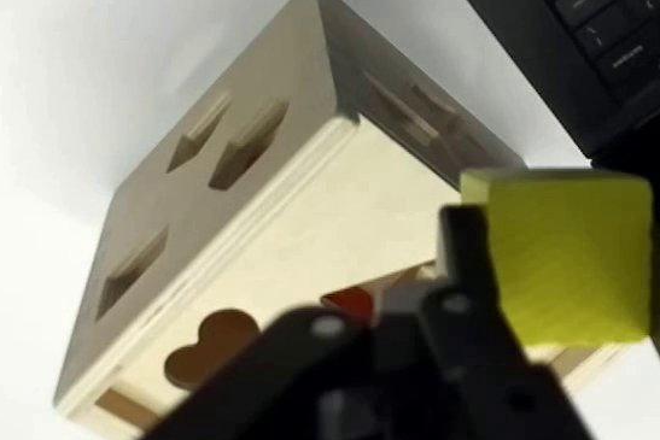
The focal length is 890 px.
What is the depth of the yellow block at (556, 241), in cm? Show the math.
Actual span: about 3.2 cm
Opposite edges: (556, 170), (556, 344)
Apparent span = 344 - 170 = 174 px
Distance = focal length * actual span / apparent span = 890 * 3.2 / 174 = 16.4 cm
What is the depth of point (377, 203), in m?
0.283
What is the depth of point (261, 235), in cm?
28.2
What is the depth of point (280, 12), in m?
0.382
